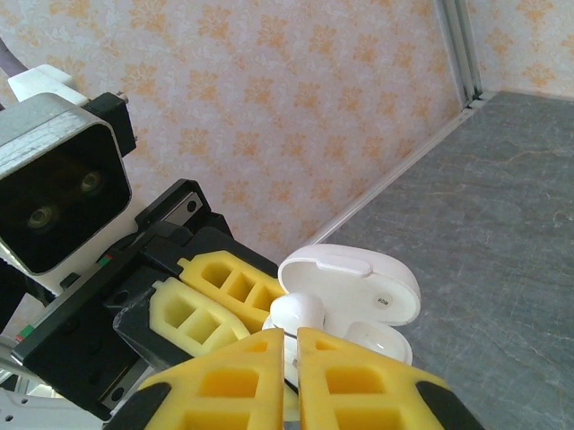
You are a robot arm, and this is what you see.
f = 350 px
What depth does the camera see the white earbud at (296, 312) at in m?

0.105

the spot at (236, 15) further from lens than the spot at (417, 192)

No

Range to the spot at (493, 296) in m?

0.456

